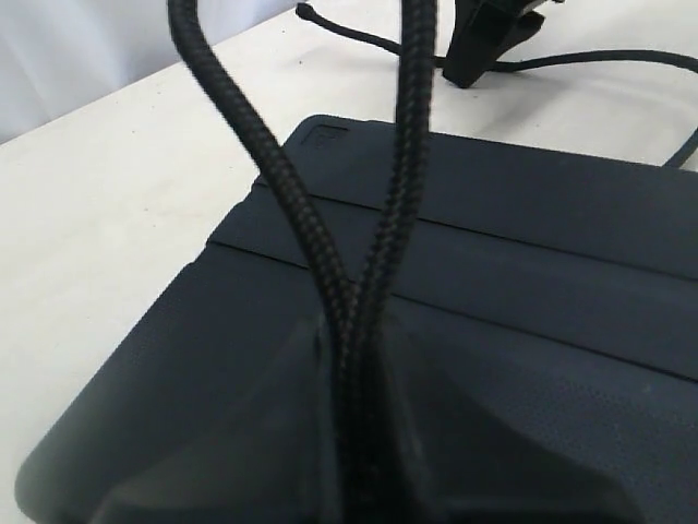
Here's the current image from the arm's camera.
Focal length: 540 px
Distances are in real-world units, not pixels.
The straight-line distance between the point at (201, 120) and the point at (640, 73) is 30.8 centimeters.
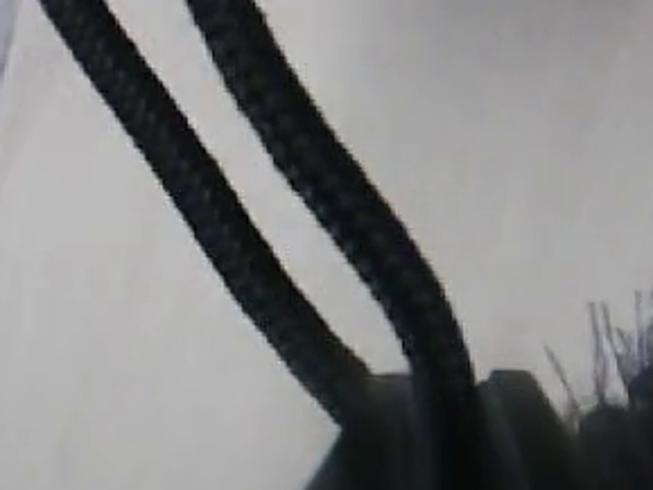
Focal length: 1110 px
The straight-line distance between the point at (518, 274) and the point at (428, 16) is 9.7 centimeters.
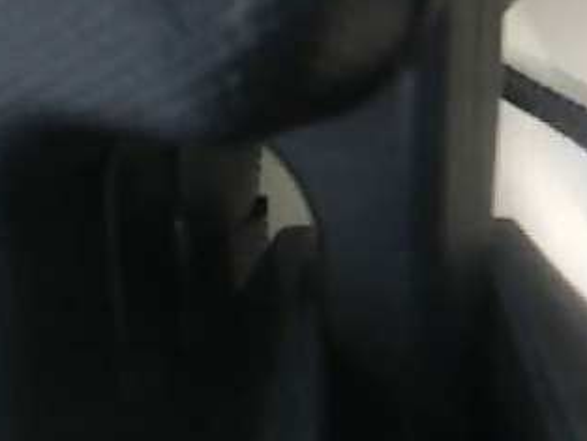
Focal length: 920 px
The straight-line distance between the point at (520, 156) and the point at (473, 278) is 10.2 centimeters.
